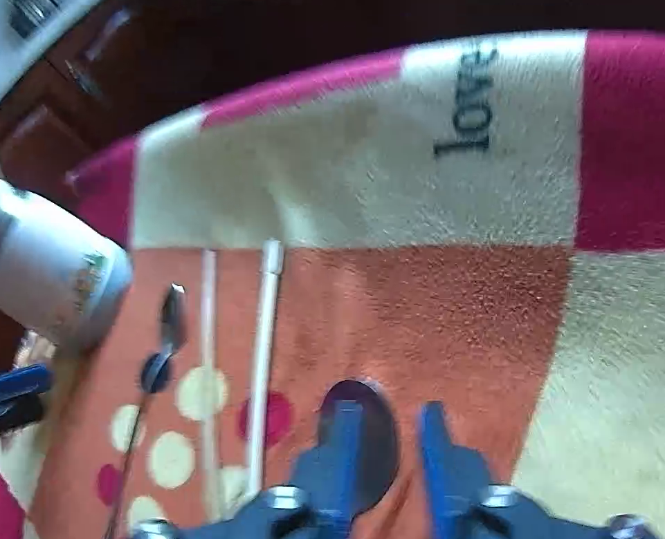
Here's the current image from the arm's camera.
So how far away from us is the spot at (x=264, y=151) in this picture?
~24.7 cm
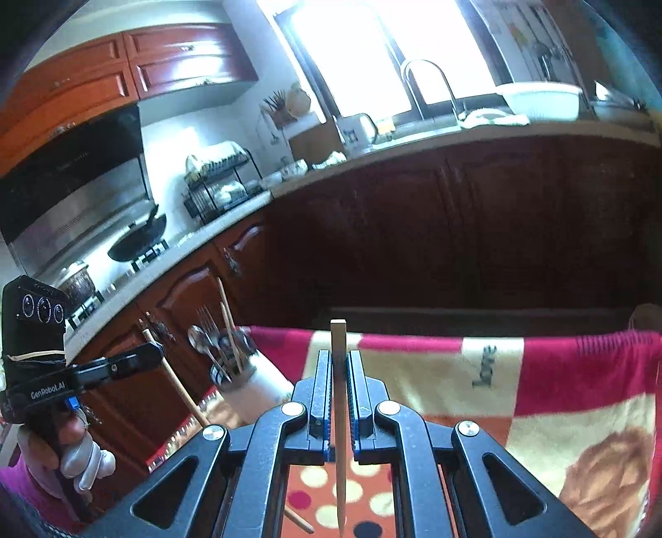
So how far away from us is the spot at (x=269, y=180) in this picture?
~139.5 cm
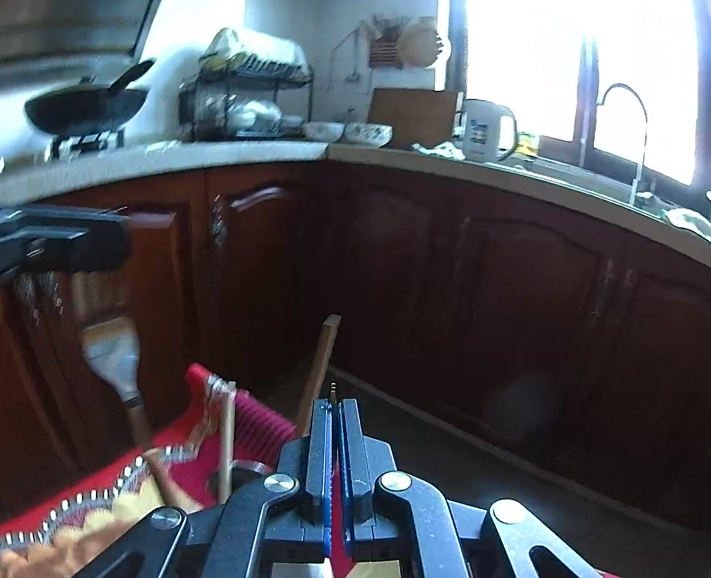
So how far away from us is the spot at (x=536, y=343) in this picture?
~80.2 cm
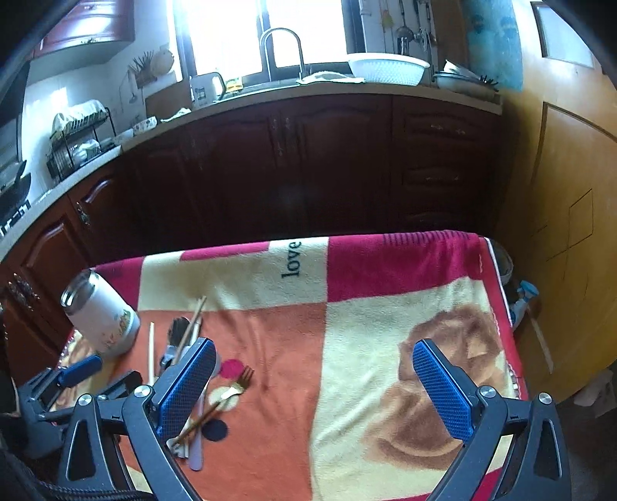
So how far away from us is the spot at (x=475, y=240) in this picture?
~31.1 cm
